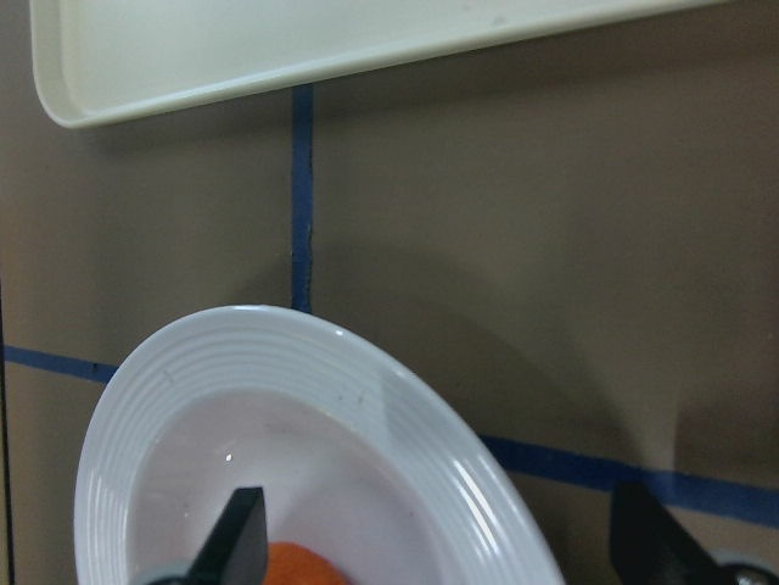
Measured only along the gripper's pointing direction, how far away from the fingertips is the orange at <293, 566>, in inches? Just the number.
1.1
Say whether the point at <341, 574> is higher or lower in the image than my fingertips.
lower
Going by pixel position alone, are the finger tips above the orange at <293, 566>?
yes
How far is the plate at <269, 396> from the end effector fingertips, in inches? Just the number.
2.8
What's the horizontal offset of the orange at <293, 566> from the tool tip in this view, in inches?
left 1.8
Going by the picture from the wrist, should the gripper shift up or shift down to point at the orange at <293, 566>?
down
